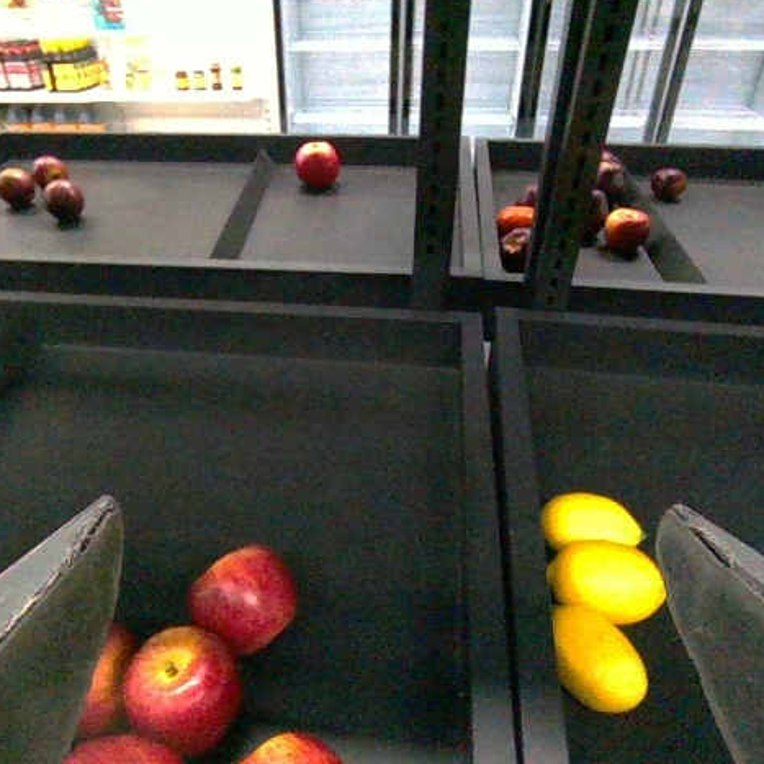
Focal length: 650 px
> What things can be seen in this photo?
There are red apples, yellow fruits, dark round fruits, black bins, dark upright posts, bottles on a shelf, glass-fronted cases and two gripper fingers.
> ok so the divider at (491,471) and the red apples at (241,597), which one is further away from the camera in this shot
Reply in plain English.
The divider sits farther back.
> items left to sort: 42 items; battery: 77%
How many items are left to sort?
42 items
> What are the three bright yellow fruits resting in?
They are resting in a black bin on the right.
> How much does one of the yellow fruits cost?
Can't tell from the photo.
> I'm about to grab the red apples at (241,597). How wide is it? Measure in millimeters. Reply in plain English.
The red apples at (241,597): about 76 millimeters.
